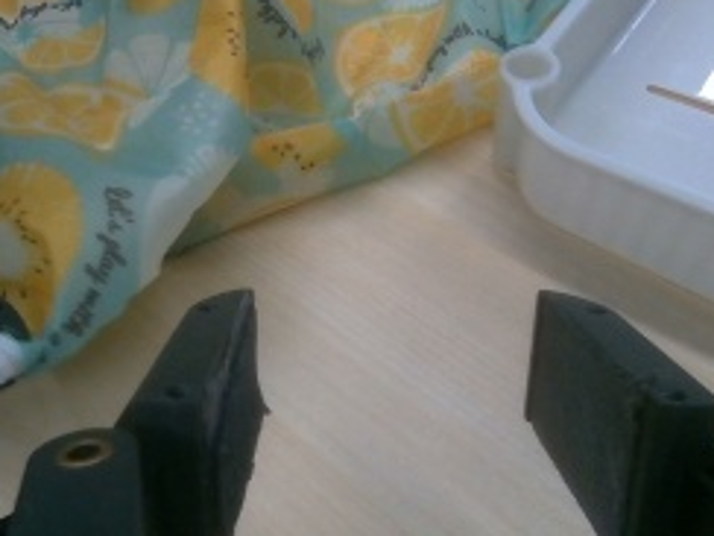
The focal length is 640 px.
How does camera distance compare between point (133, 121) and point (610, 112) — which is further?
point (610, 112)

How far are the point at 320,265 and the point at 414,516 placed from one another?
8.0 centimetres

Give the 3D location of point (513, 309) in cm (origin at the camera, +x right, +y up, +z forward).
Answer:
(4.5, -1.2, 18.5)

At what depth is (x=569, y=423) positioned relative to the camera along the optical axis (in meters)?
0.088

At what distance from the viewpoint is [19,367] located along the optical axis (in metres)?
0.137

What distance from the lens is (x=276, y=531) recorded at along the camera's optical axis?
0.518 feet

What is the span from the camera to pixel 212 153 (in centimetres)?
15.8

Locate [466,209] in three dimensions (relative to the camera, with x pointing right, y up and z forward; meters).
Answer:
(0.035, 0.018, 0.205)

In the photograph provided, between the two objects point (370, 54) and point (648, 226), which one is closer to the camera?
point (648, 226)

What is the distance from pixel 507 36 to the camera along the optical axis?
225mm

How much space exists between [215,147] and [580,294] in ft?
0.362

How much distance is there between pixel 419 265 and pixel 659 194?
2.73 inches

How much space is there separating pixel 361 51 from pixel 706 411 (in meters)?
0.188

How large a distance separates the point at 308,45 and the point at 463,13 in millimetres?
57

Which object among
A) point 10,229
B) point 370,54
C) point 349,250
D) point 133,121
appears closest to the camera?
point 10,229

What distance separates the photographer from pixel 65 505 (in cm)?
5.7

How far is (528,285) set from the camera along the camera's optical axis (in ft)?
0.620

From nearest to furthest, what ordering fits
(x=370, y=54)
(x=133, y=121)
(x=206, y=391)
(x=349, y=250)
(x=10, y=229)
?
1. (x=206, y=391)
2. (x=10, y=229)
3. (x=133, y=121)
4. (x=349, y=250)
5. (x=370, y=54)

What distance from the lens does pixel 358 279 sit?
195mm

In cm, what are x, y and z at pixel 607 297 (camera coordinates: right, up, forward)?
(7.2, -0.9, 18.4)

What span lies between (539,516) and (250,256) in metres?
0.113

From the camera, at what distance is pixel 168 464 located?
6.9cm

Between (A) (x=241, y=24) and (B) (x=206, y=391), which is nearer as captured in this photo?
(B) (x=206, y=391)
